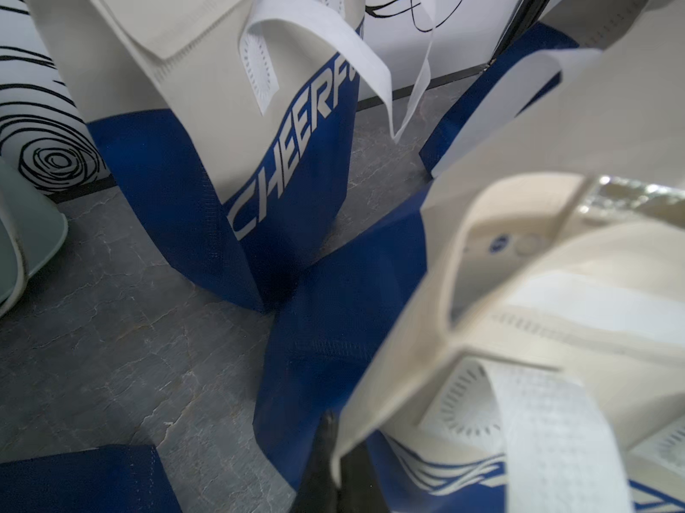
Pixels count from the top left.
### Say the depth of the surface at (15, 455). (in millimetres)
Roughly 221 millimetres

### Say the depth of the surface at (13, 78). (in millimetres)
Roughly 261 millimetres

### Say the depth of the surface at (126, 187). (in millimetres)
Roughly 162 millimetres

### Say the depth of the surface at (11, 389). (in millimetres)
Roughly 239 millimetres

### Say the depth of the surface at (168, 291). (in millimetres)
Roughly 295 millimetres

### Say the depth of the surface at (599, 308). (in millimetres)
Roughly 66 millimetres

